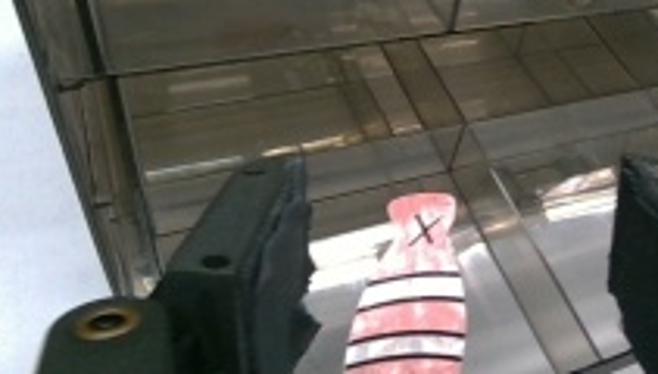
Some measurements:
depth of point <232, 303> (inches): 2.9
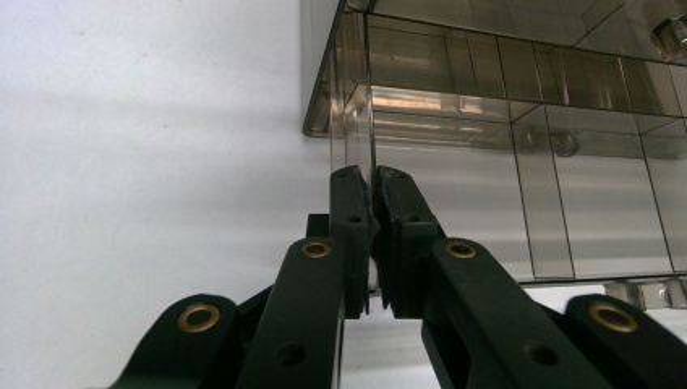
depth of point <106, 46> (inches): 6.0
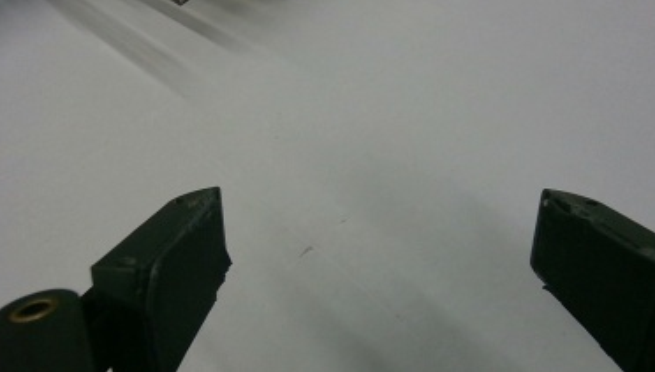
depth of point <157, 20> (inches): 10.2
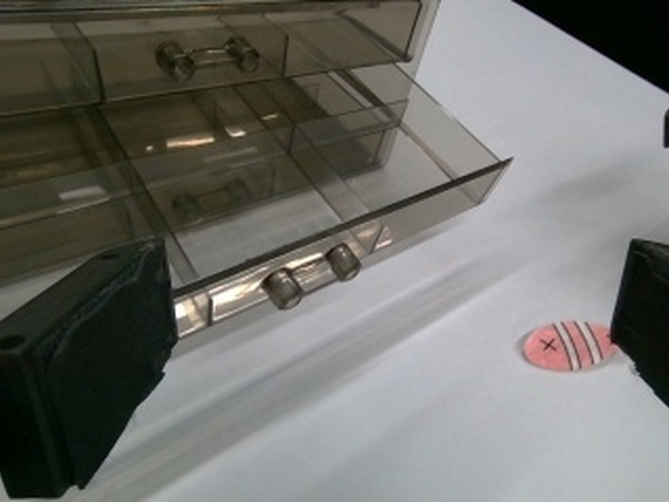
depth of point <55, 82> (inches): 5.7
